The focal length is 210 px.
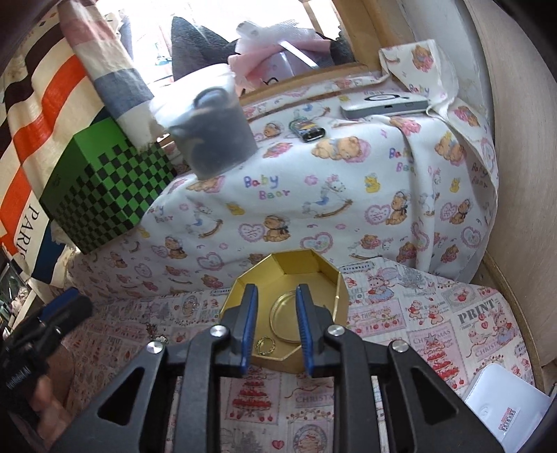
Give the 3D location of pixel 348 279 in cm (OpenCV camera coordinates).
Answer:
(8.0, 5.0, 22.7)

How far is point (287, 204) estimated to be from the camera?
0.637ft

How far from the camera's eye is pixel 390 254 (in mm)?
232

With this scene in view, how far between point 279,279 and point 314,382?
0.442ft

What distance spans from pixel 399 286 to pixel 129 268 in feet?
1.254

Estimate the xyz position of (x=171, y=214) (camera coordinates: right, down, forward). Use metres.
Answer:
(-0.117, -0.022, 0.214)

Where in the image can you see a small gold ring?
(266,345)

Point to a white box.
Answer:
(504,411)

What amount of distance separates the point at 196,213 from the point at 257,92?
0.676 feet

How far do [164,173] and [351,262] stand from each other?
0.283 metres

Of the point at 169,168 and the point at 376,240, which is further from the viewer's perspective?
the point at 169,168

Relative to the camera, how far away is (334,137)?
16.3 cm

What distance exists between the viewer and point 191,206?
0.682 ft

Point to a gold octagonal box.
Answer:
[327, 275]

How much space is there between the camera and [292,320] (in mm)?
205

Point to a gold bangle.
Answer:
[282, 307]

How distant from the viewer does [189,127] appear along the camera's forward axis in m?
0.169

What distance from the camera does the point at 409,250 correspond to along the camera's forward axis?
22.9 cm

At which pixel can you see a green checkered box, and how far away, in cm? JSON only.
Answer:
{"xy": [104, 188], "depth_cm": 16.7}

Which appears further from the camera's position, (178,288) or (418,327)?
(178,288)

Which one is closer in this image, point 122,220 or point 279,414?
point 279,414

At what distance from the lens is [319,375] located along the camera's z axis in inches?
2.57

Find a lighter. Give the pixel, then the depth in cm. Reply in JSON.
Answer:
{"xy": [308, 131], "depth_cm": 17.5}
